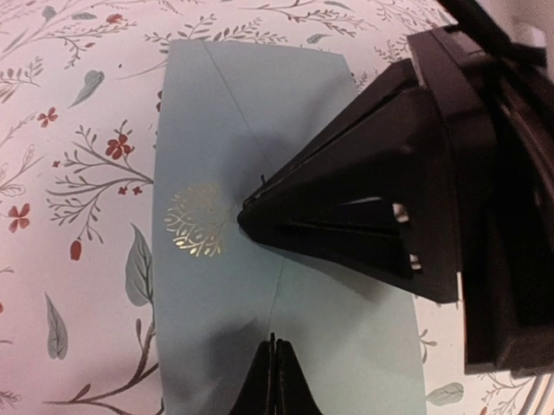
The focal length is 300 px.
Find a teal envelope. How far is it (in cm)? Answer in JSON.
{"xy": [243, 105], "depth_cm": 14.2}
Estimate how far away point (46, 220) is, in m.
0.101
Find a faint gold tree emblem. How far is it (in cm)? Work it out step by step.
Pixel: (195, 220)
Edge pixels: (167, 210), (224, 225)
Span in the image = sqrt((224 - 167)^2 + (225 - 210)^2) = 59 px
Physical span ≈ 2.4 cm
Distance = focal length * physical span / span in the image = 300 * 2.4 / 59 = 12.2 cm
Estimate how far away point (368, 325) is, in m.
0.113
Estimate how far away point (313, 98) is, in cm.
15.4
